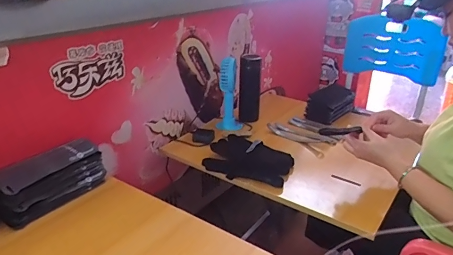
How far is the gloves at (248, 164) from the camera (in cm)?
94.9
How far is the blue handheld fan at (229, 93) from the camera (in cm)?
111.5
